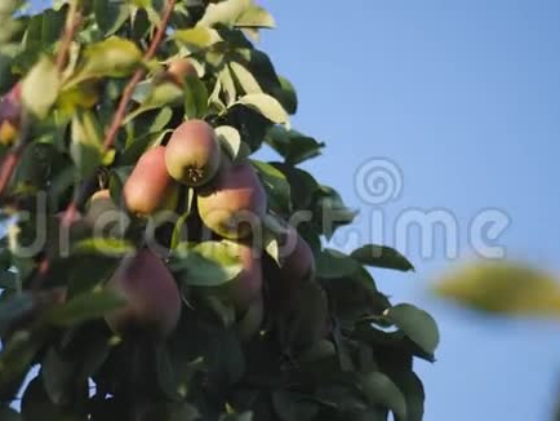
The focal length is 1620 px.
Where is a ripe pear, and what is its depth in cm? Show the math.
Position in the image: (145, 296)
Opposite edges: (137, 252), (151, 332)
Size in pixels = sqrt((151 - 137)^2 + (332 - 252)^2) = 81 px
Actual size: about 8.9 cm
Distance = focal length * actual size / size in pixels = 1620 * 8.9 / 81 = 178.0 cm
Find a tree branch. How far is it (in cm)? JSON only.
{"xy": [25, 128], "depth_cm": 116.2}
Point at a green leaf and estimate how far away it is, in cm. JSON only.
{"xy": [510, 291], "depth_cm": 77.5}
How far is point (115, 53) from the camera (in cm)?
134.9
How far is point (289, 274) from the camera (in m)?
2.118
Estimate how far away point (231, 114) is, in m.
2.325
